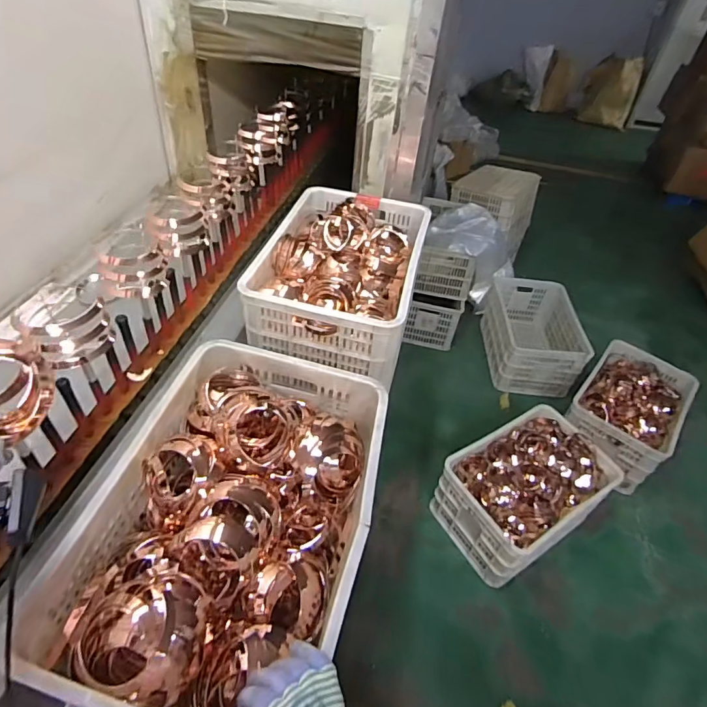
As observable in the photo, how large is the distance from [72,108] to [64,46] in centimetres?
13.0

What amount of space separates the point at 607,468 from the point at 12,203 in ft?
6.240

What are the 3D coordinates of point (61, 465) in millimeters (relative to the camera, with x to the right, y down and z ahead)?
(-480, 182, 762)

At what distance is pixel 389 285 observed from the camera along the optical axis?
1.067 meters

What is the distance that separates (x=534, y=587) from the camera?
1.553m

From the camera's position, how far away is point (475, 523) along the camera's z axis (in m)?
1.502

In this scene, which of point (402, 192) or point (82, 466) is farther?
point (402, 192)

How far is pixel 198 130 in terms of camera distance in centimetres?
139.0

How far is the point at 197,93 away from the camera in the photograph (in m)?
1.325

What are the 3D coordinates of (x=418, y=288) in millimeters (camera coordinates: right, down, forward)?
(315, -321, 2216)

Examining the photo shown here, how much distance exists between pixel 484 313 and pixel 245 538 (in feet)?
6.599

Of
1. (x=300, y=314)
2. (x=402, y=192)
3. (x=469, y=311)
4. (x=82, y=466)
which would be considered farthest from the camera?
(x=469, y=311)

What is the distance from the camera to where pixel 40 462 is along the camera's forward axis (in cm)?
73.9

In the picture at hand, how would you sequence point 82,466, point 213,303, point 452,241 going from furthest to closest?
point 452,241 > point 213,303 > point 82,466

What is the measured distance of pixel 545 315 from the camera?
7.932 feet

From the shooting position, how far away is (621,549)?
1.666 metres

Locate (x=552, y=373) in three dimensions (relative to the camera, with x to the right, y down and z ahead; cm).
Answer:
(90.4, 8.9, 208.8)

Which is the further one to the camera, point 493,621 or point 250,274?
point 493,621

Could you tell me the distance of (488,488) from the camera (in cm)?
148.8

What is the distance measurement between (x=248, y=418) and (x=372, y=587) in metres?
1.027

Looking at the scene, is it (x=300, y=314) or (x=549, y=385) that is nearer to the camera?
(x=300, y=314)

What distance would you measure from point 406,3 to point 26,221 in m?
1.030

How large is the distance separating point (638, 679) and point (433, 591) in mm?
662
